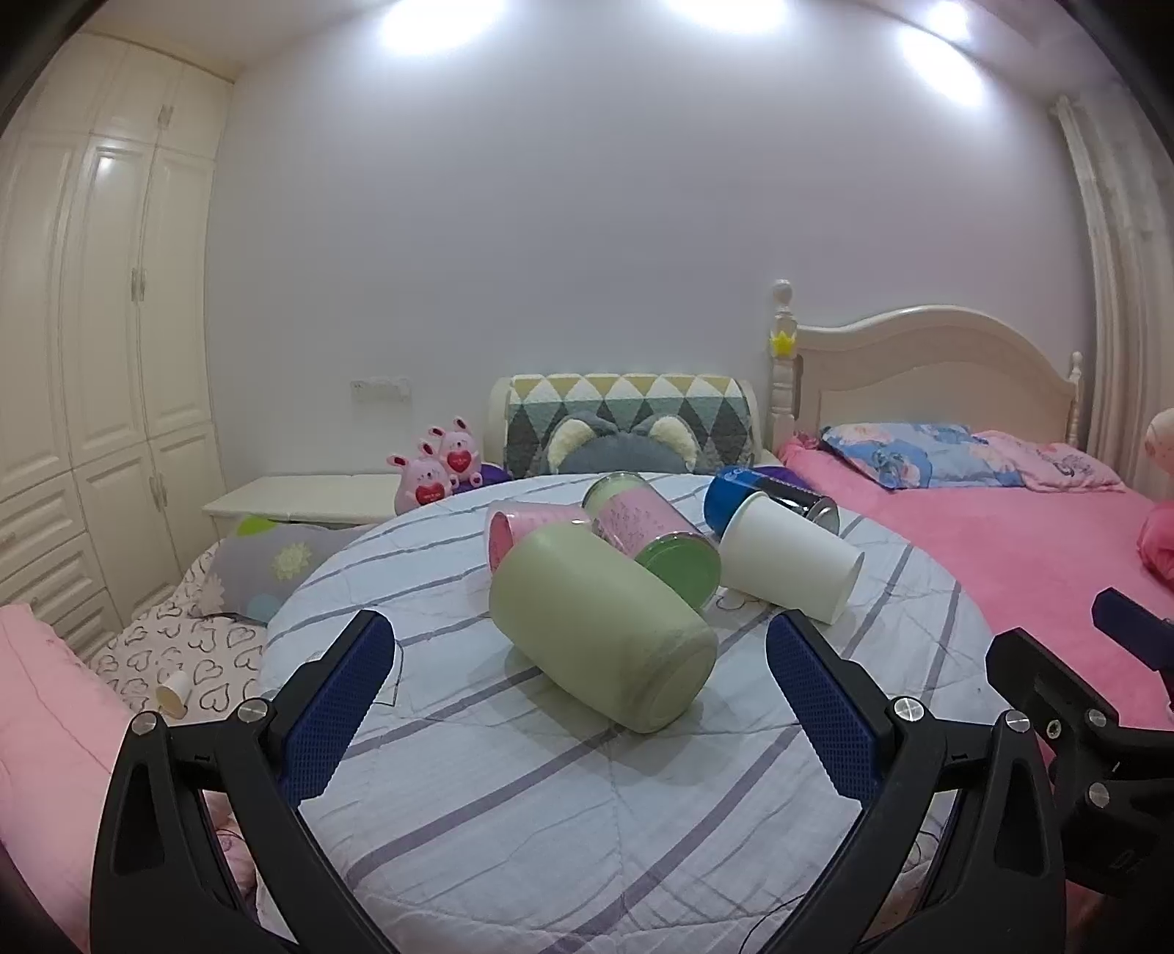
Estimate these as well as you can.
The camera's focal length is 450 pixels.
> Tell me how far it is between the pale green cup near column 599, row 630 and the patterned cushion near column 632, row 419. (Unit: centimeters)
100.8 cm.
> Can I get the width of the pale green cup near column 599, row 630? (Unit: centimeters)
6.9 cm.
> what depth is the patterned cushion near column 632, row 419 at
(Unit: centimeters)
116.0 cm.
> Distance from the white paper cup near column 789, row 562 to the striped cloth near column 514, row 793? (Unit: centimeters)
20.4 cm.
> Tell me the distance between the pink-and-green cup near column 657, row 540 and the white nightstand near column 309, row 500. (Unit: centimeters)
136.0 cm.
